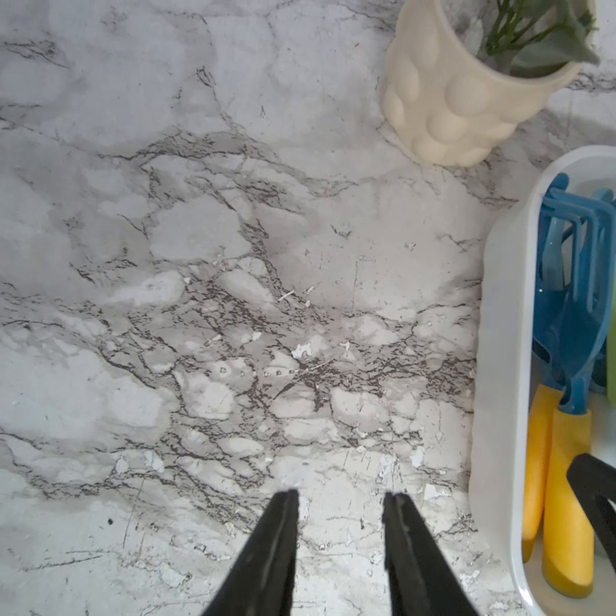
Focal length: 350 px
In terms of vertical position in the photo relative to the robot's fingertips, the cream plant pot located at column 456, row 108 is further up.
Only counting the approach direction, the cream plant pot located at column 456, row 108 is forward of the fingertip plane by 15 cm.
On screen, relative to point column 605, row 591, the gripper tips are higher.
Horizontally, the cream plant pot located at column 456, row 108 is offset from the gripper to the right.
